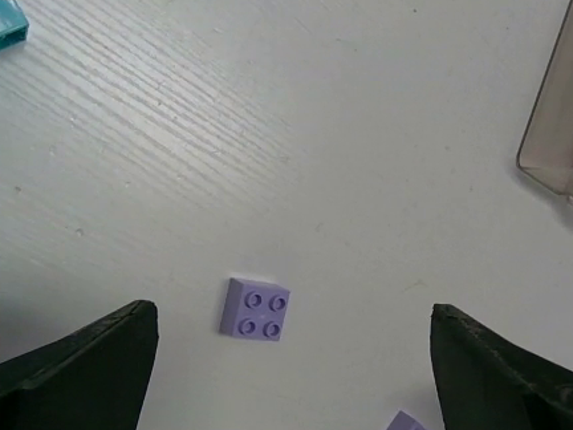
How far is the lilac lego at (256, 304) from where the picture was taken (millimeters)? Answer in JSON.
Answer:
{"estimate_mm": 299}
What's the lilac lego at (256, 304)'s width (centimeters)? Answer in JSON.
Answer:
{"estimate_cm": 3.5}
